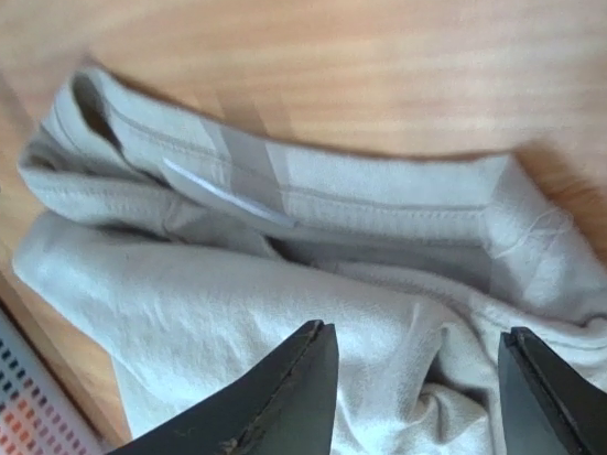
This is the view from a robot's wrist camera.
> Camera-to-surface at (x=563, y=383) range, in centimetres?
10.0
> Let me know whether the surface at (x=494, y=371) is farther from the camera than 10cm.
Yep.
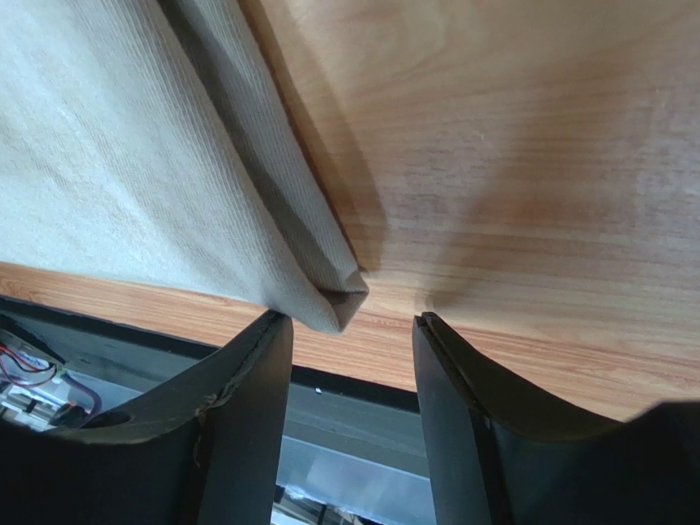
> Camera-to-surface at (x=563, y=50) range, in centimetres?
7.2
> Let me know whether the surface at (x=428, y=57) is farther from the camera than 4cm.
Yep.
